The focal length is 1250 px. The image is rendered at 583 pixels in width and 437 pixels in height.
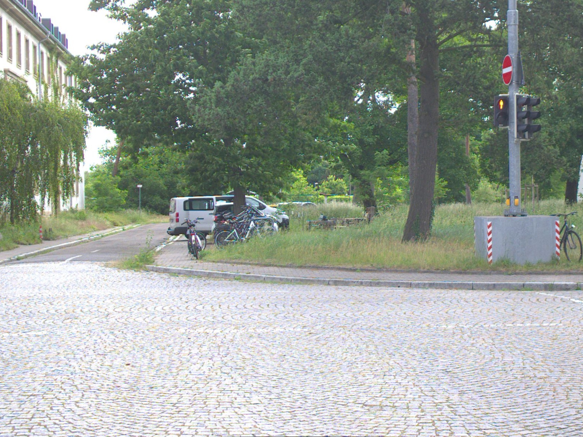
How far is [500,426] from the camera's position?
27.3 feet

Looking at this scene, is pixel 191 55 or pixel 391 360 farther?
pixel 191 55

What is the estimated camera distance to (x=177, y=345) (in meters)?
13.0

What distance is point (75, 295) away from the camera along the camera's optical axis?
20.2 m

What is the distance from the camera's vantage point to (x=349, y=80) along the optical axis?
32.5 m

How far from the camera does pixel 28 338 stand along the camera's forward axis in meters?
13.9

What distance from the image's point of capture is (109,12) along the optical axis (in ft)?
146

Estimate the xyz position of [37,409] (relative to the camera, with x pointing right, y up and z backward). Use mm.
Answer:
(-1849, -1377, -9102)

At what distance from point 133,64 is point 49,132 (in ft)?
36.7

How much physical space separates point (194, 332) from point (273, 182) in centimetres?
3009

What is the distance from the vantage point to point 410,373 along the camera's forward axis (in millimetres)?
10887

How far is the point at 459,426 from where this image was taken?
827 centimetres

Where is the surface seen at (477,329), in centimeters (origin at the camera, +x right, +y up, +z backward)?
(215, -128, -1445)

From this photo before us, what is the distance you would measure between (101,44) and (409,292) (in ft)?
88.7

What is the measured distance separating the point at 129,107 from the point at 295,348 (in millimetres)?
32647

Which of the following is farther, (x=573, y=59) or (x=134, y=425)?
(x=573, y=59)

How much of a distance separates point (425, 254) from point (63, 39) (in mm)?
56493

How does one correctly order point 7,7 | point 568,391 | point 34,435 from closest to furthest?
1. point 34,435
2. point 568,391
3. point 7,7

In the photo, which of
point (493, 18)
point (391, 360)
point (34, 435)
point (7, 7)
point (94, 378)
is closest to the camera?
point (34, 435)

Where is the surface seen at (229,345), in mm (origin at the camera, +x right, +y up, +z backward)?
(-653, -1319, -13124)

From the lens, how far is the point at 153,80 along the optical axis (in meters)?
47.2

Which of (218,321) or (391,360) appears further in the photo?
(218,321)

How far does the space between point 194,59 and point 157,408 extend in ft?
109
